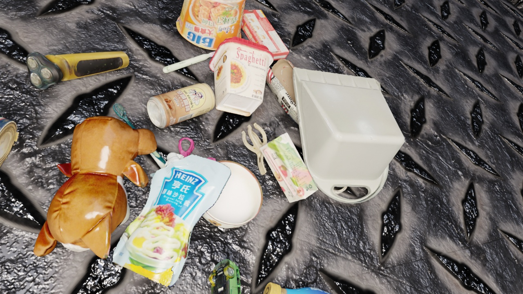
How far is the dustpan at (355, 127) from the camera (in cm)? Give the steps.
Edges: (346, 74), (346, 203)
Real size ≈ 27.3 cm
Apparent size = 203 − 74 = 129 px
Focal length ≈ 370 px
Depth = focal length × real size / apparent size = 370 × 27.3 / 129 = 78.3 cm
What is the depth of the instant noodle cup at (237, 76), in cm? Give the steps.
Edges: (247, 39), (227, 112)
Real size ≈ 15.3 cm
Apparent size = √((247 − 227)² + (112 − 39)²) = 76 px
Depth = focal length × real size / apparent size = 370 × 15.3 / 76 = 74.5 cm
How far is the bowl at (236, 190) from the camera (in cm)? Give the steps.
Edges: (239, 163), (219, 227)
Real size ≈ 11.2 cm
Apparent size = √((239 − 219)² + (227 − 163)²) = 67 px
Depth = focal length × real size / apparent size = 370 × 11.2 / 67 = 61.9 cm
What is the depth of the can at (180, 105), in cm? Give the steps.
Edges: (148, 115), (214, 95)
Real size ≈ 12.8 cm
Apparent size = √((214 − 148)² + (115 − 95)²) = 69 px
Depth = focal length × real size / apparent size = 370 × 12.8 / 69 = 68.6 cm
